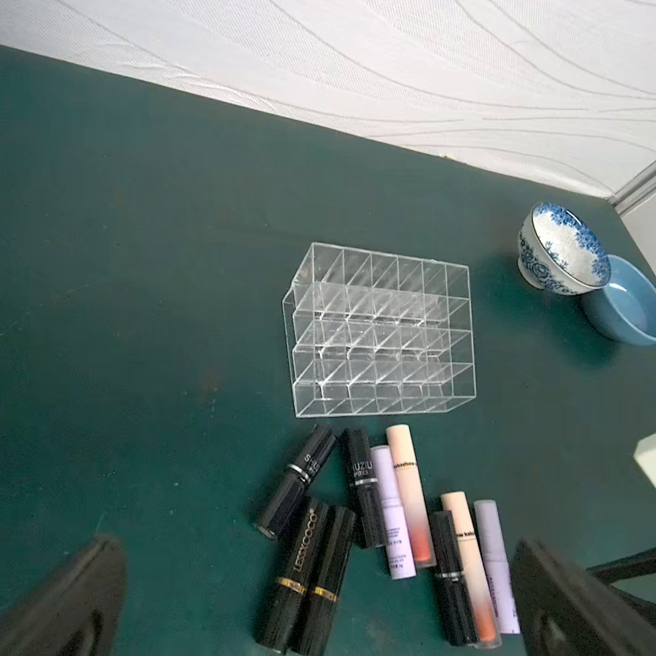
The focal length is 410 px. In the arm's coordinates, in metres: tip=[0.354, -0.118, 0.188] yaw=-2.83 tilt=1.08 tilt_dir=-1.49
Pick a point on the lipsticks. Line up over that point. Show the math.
Lipsticks: pixel (389, 520)
Spot straight below the gripper: (196, 589)
Offset right in the picture ≈ 0.122 m
Offset up in the picture ≈ 0.040 m
Picture right, in the arm's axes = (cos(yaw), sin(yaw)) = (cos(-2.83), sin(-2.83)) = (-0.952, -0.307)
Picture up, in the arm's axes = (-sin(yaw), cos(yaw)) = (0.307, -0.952)
Move = offset right × picture right + offset up × picture up = 0.122 × (-0.952, -0.307) + 0.040 × (0.307, -0.952) = (-0.104, -0.076) m
New position = tip + move = (0.354, -0.118) + (-0.104, -0.076) = (0.250, -0.194) m
Length of the move = √((-0.104)² + (-0.076)²) = 0.129 m
Already lined up (within 0.02 m)? 0.129 ≥ 0.02, so no
